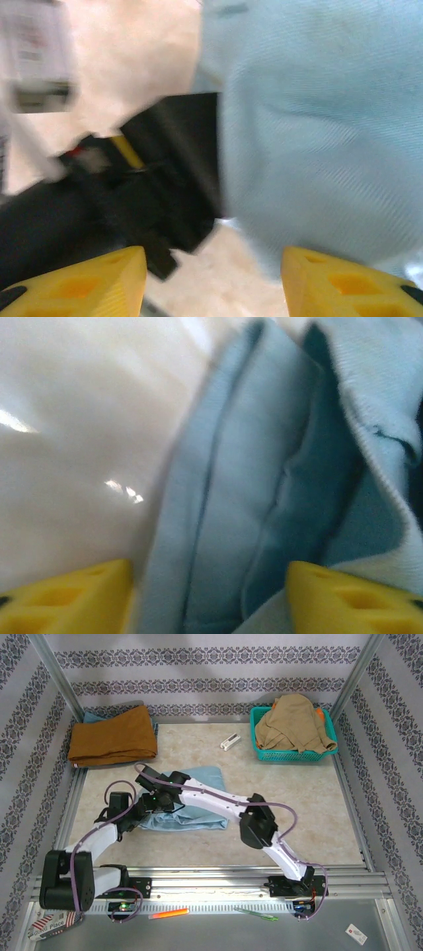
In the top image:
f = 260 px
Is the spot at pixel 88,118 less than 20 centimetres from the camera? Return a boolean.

False

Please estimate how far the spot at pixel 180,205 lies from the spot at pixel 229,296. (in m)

0.150 metres.

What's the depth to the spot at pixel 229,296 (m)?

0.222 metres.

